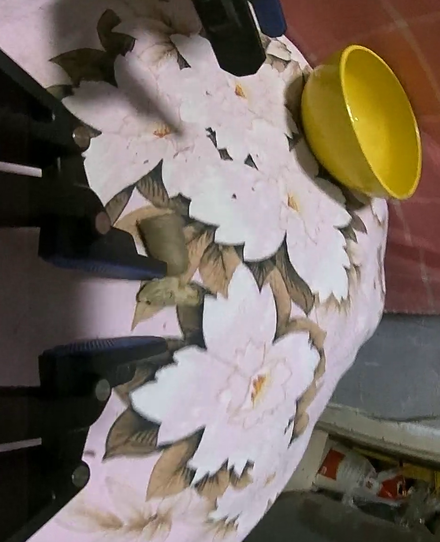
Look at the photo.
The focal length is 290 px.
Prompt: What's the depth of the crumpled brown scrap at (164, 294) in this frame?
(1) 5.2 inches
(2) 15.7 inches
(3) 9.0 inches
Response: 1

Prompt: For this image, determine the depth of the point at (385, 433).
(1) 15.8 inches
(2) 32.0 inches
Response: 1

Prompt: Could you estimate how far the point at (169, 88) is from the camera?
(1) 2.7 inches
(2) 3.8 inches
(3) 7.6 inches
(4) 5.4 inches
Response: 4

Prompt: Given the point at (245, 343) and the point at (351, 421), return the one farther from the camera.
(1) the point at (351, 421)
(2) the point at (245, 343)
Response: 1

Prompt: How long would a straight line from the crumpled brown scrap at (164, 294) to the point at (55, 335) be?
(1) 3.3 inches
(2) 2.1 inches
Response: 2

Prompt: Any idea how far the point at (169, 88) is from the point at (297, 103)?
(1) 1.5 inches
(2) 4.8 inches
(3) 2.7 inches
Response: 2

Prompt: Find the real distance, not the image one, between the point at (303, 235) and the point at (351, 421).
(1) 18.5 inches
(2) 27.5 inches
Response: 1

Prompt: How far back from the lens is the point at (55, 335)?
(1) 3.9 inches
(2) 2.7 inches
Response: 1

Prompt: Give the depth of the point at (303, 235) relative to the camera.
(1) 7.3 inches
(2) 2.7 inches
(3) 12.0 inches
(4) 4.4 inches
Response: 1

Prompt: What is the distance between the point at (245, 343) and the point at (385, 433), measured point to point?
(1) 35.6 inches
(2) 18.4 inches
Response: 2

